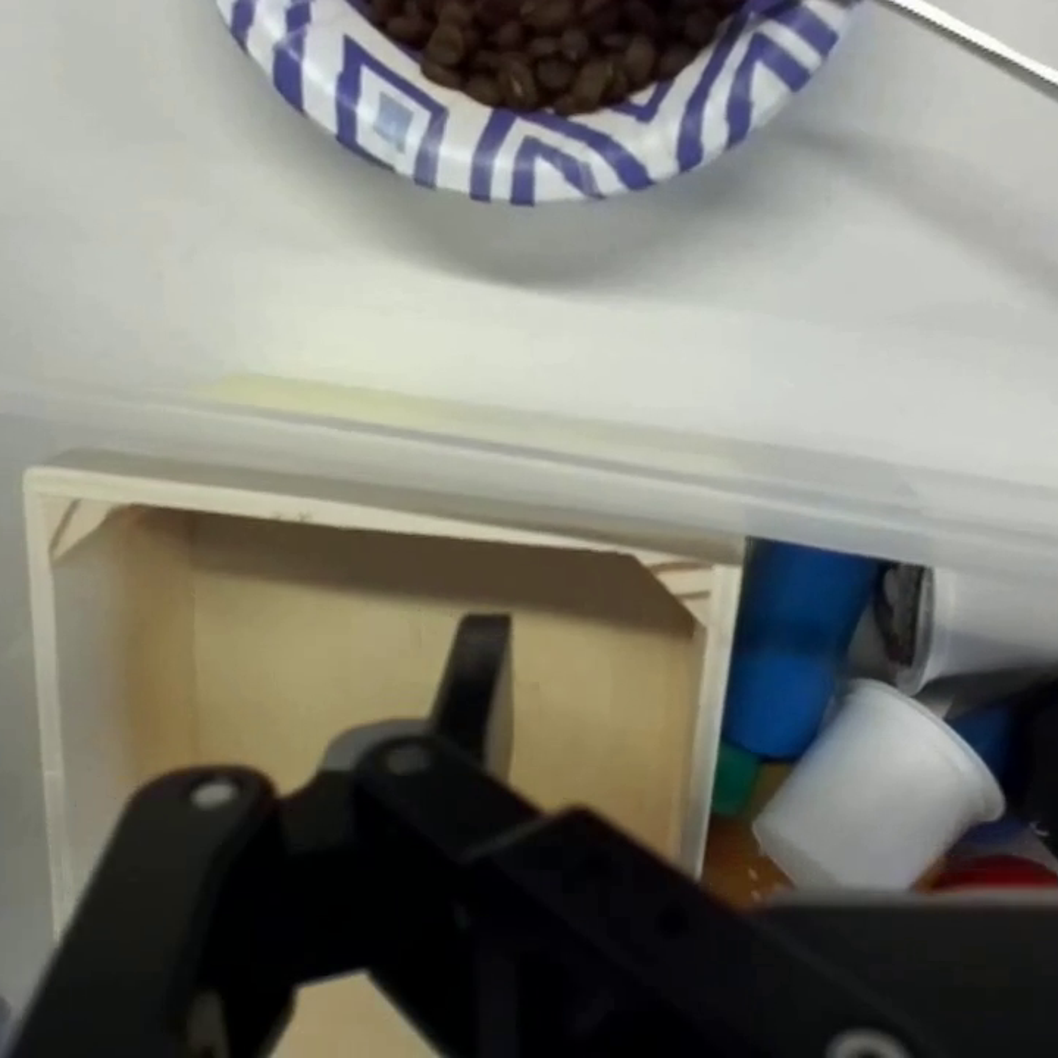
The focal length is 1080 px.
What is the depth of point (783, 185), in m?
0.255
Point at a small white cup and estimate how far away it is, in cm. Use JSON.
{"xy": [889, 788], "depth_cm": 25.6}
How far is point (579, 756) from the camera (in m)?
0.258
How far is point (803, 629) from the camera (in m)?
0.267
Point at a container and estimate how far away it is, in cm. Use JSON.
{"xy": [569, 479], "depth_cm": 16.9}
